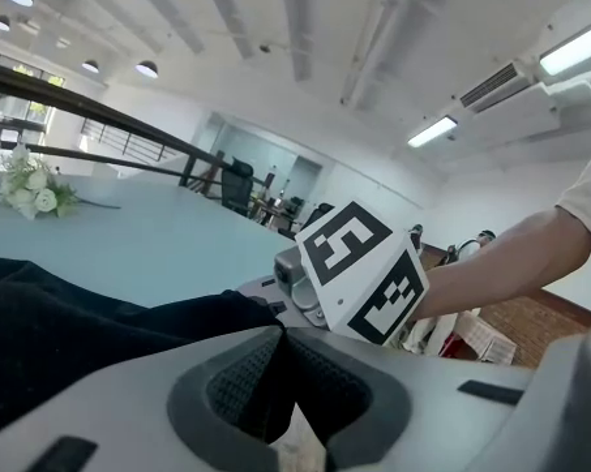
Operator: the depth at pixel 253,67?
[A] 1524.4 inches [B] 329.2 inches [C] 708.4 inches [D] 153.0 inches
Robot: [D]
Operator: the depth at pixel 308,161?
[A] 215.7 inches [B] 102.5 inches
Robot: [A]
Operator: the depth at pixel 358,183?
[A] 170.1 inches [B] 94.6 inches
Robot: [A]
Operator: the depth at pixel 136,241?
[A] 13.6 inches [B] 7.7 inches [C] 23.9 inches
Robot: [A]
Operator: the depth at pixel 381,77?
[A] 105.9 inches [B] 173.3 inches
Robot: [A]
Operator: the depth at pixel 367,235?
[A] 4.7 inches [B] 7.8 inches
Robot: [A]
